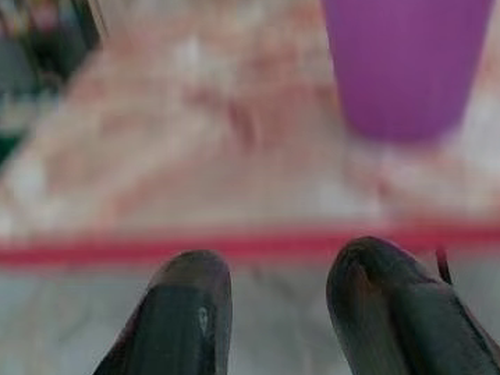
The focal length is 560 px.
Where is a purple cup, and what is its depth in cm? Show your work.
Position in the image: (414, 24)
Edges: (329, 39), (487, 22)
Apparent size = √((487 - 329)² + (39 - 22)²) = 159 px
Real size ≈ 6.4 cm
Distance = focal length × real size / apparent size = 560 × 6.4 / 159 = 22.5 cm
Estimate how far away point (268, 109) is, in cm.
32.1
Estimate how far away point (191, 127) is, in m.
0.322
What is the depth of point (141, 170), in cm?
29.6
